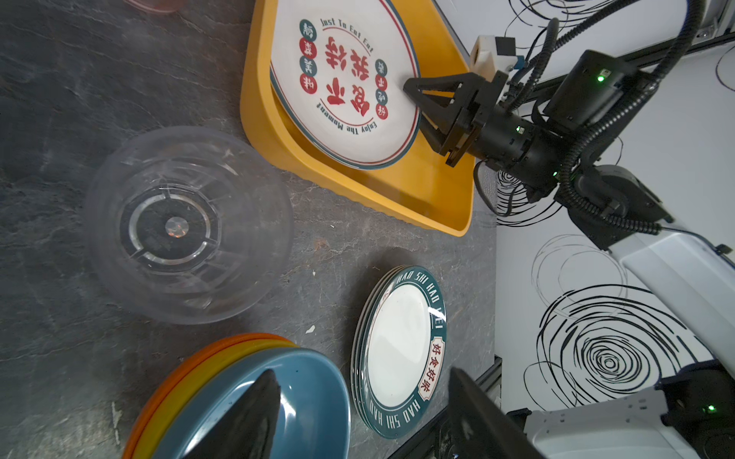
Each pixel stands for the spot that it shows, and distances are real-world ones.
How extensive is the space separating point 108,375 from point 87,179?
0.111m

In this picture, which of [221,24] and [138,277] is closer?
[138,277]

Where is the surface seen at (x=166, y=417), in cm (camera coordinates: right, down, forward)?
(-9.6, 8.4, 12.4)

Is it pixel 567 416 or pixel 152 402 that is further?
pixel 567 416

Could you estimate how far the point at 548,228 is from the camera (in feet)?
2.305

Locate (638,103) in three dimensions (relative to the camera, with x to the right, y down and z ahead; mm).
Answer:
(250, -111, 233)

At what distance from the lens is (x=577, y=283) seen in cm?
65.3

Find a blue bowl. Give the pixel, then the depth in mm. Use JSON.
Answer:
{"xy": [302, 397], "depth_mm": 184}

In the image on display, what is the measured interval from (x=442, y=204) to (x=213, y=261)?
0.345 metres

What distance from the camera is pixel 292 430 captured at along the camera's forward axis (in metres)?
0.191

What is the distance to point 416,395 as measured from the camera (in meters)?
0.371

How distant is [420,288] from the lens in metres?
0.386

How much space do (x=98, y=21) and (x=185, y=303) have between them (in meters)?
0.172

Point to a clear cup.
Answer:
(187, 227)

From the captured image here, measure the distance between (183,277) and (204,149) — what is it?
0.297ft

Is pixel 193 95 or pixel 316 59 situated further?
pixel 316 59

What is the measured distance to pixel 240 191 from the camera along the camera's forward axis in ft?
0.704

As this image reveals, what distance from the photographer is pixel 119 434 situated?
15.9 centimetres

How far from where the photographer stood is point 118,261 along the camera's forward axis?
16.0cm
